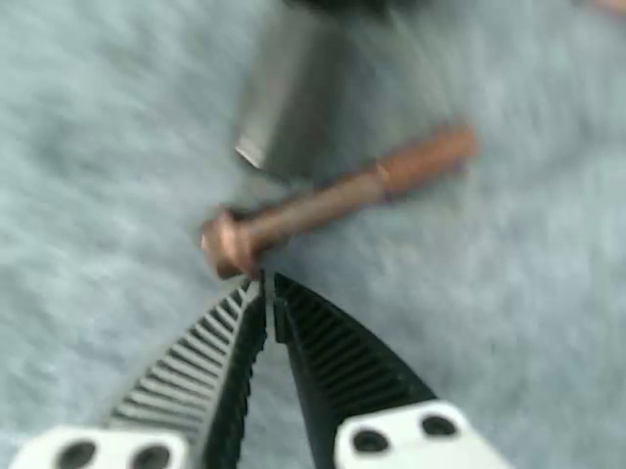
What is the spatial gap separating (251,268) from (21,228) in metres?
0.06

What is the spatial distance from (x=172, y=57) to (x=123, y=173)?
31 millimetres

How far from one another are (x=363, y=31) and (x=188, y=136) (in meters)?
0.05

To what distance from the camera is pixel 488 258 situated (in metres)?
0.12

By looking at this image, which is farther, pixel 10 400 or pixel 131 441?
pixel 10 400

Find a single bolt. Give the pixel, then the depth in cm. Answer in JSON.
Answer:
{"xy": [333, 200], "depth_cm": 11.2}

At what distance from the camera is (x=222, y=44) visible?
0.337 ft

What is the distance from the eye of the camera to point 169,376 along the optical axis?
0.297 feet

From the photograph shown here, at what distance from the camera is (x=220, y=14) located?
3.98 inches

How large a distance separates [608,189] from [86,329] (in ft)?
0.48

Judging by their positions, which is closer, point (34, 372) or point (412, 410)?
point (412, 410)

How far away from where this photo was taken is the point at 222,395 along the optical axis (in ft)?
0.29

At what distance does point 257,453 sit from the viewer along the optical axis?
132 mm

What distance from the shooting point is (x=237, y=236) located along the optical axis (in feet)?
0.37

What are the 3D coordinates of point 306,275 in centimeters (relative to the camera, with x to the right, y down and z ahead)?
(-0.2, 1.0, 12.4)

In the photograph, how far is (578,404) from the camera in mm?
137

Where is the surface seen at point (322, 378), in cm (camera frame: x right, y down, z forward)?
(0.2, 3.0, 9.3)
